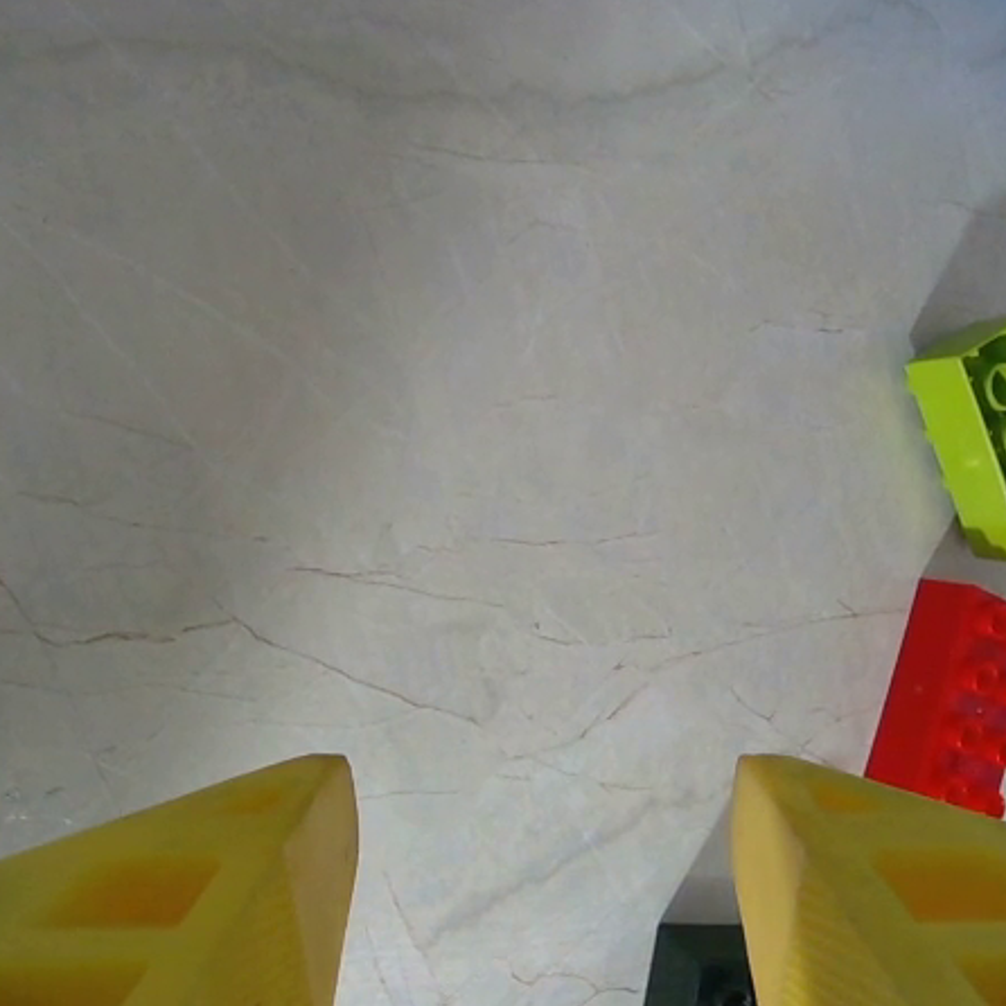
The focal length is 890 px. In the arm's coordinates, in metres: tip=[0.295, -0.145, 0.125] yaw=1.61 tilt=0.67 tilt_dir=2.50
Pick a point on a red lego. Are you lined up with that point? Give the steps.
Red lego: at (946, 743)
Going straight down, the gripper lands at: (318, 659)
Offset right in the picture ~ 0.162 m
Offset up in the picture ~ -0.032 m
Picture right, in the arm's axes = (cos(yaw), sin(yaw)) = (cos(1.61), sin(1.61)) = (-0.039, 0.999)
Picture up, in the arm's axes = (-sin(yaw), cos(yaw)) = (-0.999, -0.039)
Move = offset right * picture right + offset up * picture up = 0.162 * (-0.039, 0.999) + (-0.032) * (-0.999, -0.039) = (0.026, 0.163) m
Target = tip + move = (0.295, -0.145) + (0.026, 0.163) = (0.321, 0.018) m
Distance to move = sqrt(0.026**2 + 0.163**2) = 0.165 m
Lined up (within 0.02 m)? 0.165 >= 0.02, so no
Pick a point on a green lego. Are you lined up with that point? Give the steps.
Green lego: at (995, 427)
Going straight down, the gripper lands at: (318, 659)
Offset right in the picture ~ 0.184 m
Offset up in the picture ~ 0.054 m
Picture right, in the arm's axes = (cos(yaw), sin(yaw)) = (cos(1.61), sin(1.61)) = (-0.039, 0.999)
Picture up, in the arm's axes = (-sin(yaw), cos(yaw)) = (-0.999, -0.039)
Move = offset right * picture right + offset up * picture up = 0.184 * (-0.039, 0.999) + 0.054 * (-0.999, -0.039) = (-0.061, 0.182) m
Target = tip + move = (0.295, -0.145) + (-0.061, 0.182) = (0.234, 0.037) m
Distance to move = sqrt((-0.061)**2 + 0.182**2) = 0.192 m
Lined up (within 0.02 m)? 0.192 >= 0.02, so no
